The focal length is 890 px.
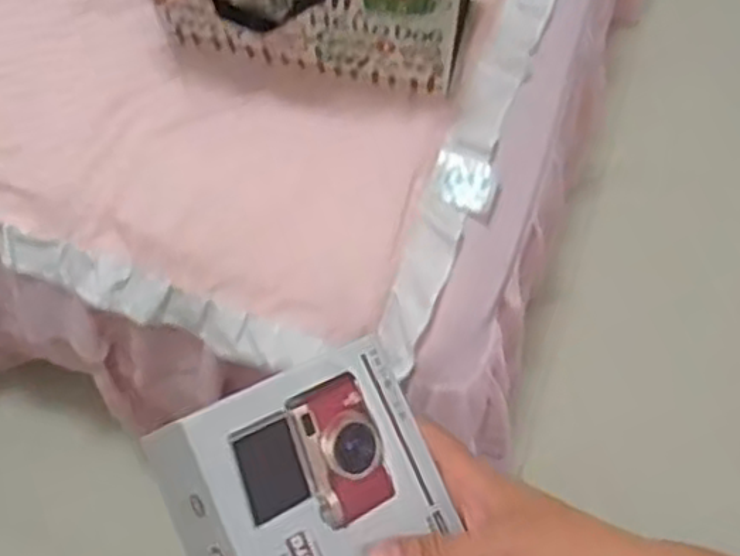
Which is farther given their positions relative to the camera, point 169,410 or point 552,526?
point 169,410

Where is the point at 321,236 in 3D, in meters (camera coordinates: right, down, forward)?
(-0.046, -0.040, 0.849)

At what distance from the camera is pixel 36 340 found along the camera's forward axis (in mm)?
986

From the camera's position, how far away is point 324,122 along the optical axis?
863 mm

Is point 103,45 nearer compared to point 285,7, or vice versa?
point 285,7

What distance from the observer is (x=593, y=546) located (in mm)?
388

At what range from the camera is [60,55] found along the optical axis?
2.942 feet

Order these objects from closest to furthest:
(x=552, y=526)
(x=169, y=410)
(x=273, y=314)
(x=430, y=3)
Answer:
(x=552, y=526)
(x=430, y=3)
(x=273, y=314)
(x=169, y=410)

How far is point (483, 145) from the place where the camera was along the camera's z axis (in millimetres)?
877

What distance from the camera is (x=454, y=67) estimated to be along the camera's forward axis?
0.905 metres

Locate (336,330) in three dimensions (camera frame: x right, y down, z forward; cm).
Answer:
(-3.2, 4.8, 83.6)

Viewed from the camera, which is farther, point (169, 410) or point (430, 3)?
point (169, 410)

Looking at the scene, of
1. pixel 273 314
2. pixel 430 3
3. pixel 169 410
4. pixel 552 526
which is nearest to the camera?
pixel 552 526

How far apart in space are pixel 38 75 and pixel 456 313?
48.9 cm

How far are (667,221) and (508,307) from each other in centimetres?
83.9

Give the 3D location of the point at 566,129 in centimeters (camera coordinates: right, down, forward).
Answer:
(21.9, -16.7, 99.6)

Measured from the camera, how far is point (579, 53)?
98.5cm

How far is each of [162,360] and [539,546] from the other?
0.666 meters

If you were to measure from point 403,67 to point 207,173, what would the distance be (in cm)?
21.4

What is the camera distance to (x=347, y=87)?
0.880 meters

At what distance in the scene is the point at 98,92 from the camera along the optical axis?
877 millimetres

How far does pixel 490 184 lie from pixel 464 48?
0.498ft

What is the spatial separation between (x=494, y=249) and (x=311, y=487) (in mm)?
530
